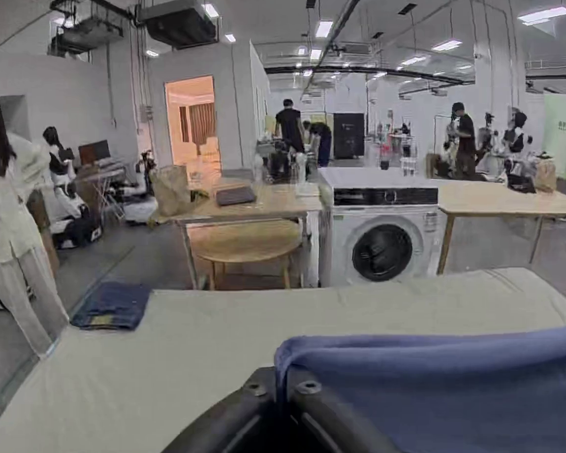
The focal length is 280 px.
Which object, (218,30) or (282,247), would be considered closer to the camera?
(282,247)

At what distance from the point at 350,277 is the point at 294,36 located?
801.6cm

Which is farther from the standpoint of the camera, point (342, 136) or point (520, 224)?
point (342, 136)

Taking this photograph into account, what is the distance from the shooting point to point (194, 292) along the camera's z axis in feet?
3.31

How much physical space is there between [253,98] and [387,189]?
5.20m

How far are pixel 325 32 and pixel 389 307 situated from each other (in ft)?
23.33

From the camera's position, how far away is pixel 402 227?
138.4cm

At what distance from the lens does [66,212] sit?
294.8cm

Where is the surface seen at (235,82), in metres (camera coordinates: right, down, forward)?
(-0.983, -3.096, 5.501)

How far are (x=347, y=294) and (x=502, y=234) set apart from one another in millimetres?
3046

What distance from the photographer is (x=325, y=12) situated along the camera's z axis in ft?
22.05

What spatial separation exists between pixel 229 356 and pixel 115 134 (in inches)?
232.46

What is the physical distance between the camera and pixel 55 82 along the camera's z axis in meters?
3.46

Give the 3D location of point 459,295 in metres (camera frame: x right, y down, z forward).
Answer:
(0.656, 0.244, 0.889)

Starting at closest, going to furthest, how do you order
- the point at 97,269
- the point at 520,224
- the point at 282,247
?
the point at 282,247 → the point at 97,269 → the point at 520,224

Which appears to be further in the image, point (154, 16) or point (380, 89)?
point (380, 89)

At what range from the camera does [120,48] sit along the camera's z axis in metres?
4.42

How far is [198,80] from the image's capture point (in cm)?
559.5

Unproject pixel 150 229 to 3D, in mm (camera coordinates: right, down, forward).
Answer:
(-1714, 24, 3387)

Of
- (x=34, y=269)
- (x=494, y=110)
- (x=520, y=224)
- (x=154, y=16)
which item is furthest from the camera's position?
(x=494, y=110)

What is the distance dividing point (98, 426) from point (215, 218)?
111.0 cm

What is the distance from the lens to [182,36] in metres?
4.41

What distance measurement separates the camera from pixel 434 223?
1366 millimetres
